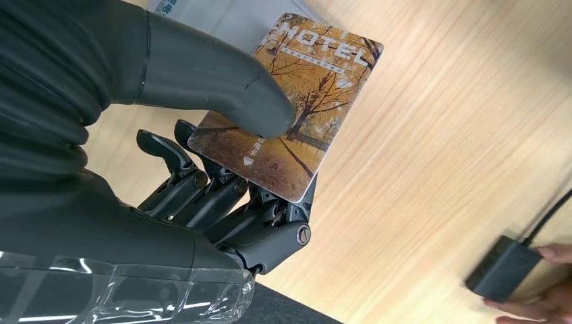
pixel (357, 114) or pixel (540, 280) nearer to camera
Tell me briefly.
Pixel (357, 114), by the look of it.
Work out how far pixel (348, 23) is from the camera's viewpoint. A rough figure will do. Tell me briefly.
The camera is 20 centimeters from pixel (348, 23).
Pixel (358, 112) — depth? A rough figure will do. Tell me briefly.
It's about 23 centimeters away.
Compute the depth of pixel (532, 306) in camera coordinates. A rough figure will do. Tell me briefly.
31 centimeters or so.
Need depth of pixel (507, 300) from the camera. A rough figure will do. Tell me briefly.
Looks like 31 centimeters.
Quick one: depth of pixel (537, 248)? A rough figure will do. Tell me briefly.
Roughly 29 centimeters from the viewpoint.
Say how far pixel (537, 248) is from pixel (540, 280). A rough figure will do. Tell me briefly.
About 5 centimeters, straight-line.
